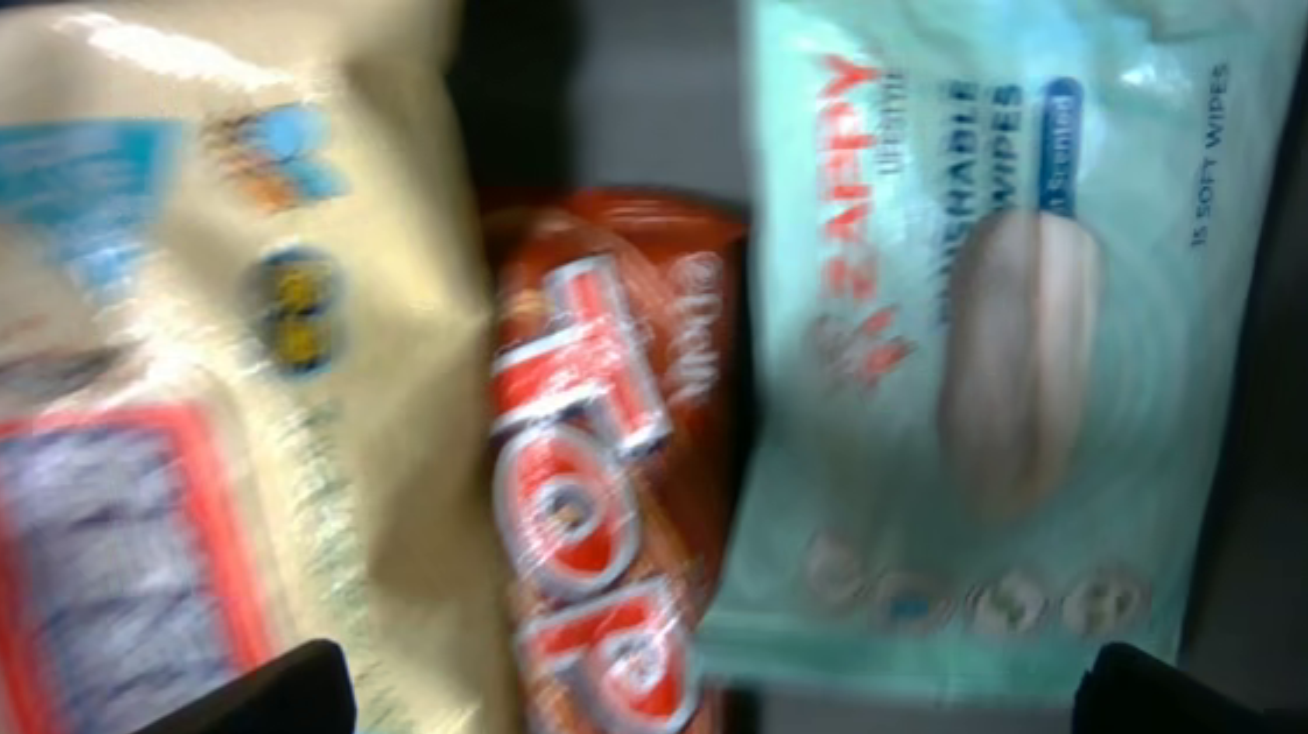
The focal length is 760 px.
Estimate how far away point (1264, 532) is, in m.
0.134
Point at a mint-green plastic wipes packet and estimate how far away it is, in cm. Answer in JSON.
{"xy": [1017, 143], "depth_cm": 9.9}
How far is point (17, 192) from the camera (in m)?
0.107
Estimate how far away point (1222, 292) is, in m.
0.104
